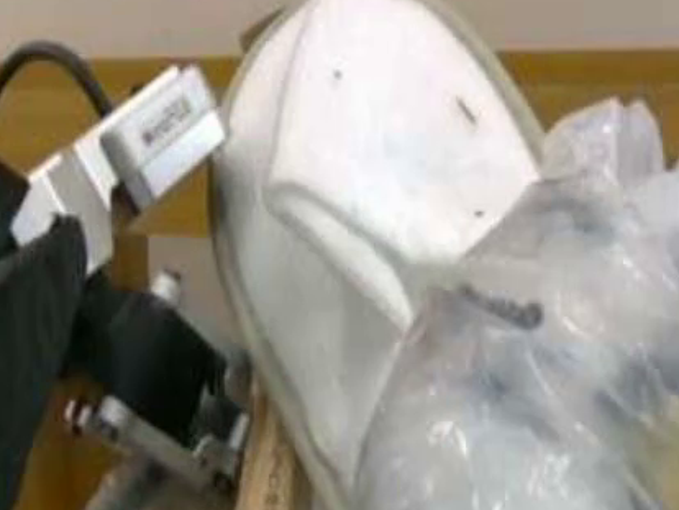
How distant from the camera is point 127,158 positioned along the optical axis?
0.24 metres

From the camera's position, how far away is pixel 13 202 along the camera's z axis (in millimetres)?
233

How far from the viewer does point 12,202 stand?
23.3 centimetres

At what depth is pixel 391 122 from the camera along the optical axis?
0.736 ft

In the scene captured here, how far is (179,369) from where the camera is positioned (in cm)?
23.2

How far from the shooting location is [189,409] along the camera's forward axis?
233mm
